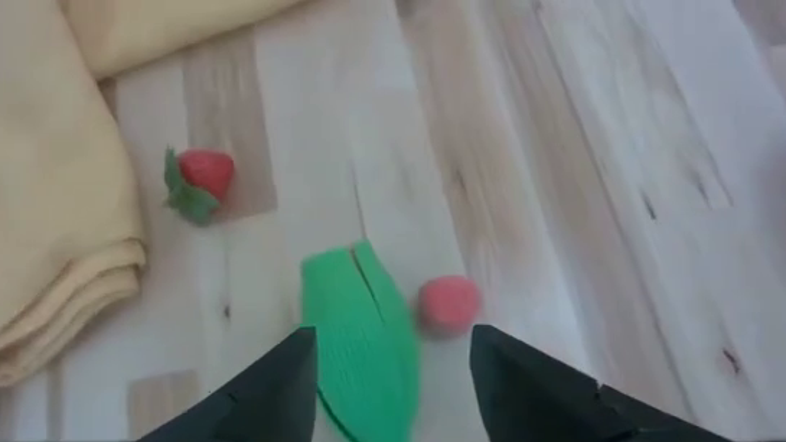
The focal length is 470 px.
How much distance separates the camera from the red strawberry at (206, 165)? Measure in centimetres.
Its depth is about 23.6 centimetres.

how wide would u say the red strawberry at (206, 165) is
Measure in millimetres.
It's about 27 millimetres across.

